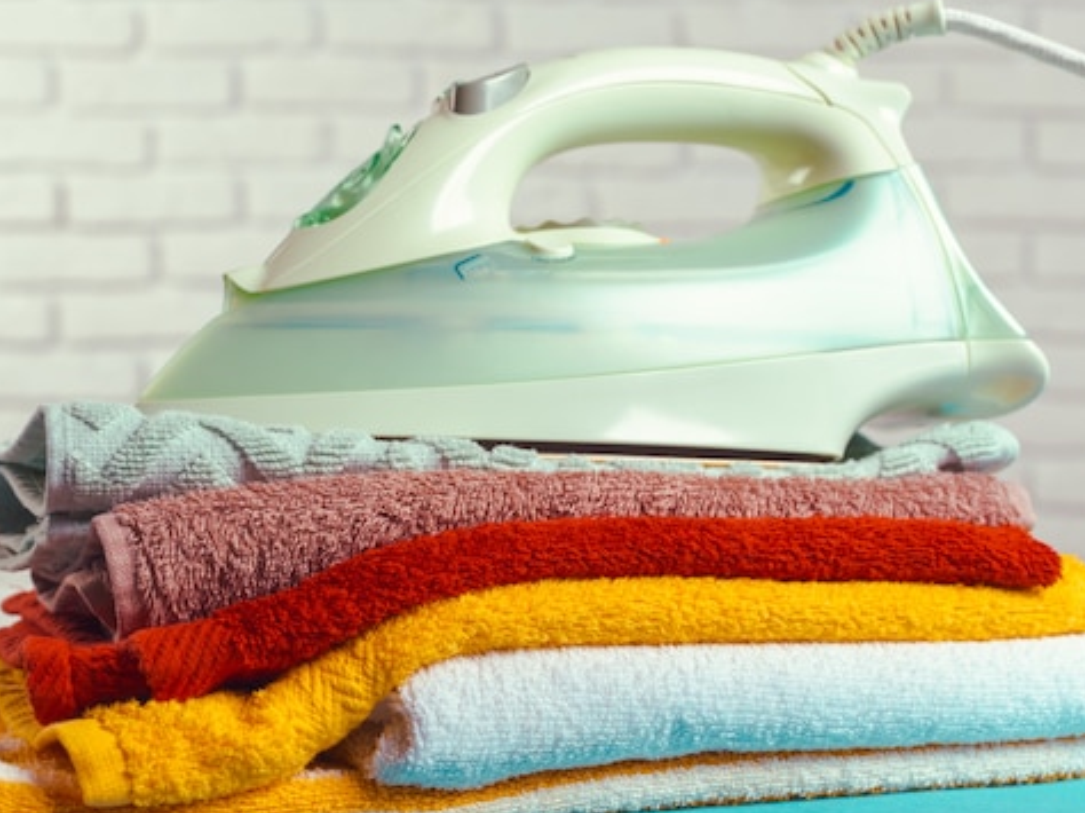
The estimated depth of the light blue towel seen at column 220, row 447 from the camera is 0.84 m.
The estimated depth of the electric iron from the camera is 0.97 m.
The estimated depth of the terry cloth towel seen at column 26, row 798 from the camera is 0.74 m.
